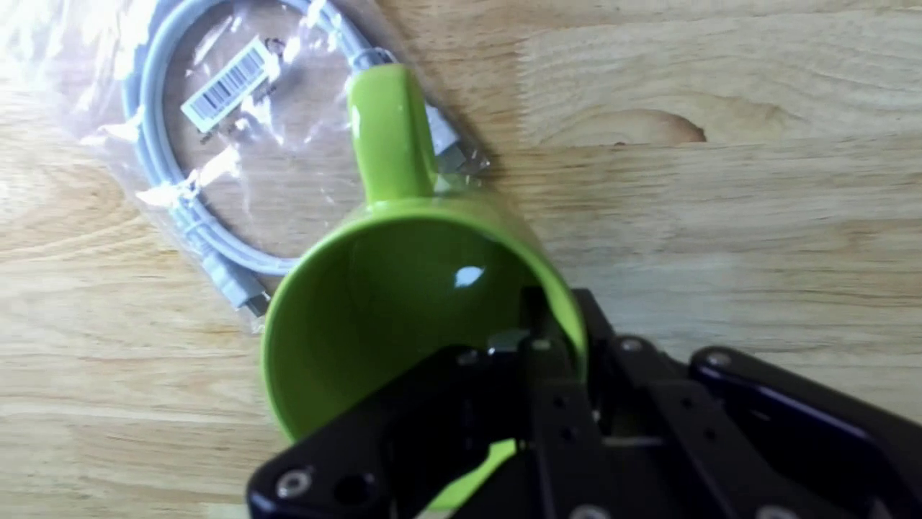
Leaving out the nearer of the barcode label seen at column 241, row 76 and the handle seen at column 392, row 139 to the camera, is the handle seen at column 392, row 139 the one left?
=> no
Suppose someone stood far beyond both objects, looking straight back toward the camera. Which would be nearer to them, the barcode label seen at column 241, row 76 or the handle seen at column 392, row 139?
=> the barcode label
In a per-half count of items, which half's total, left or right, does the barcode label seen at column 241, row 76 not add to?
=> right
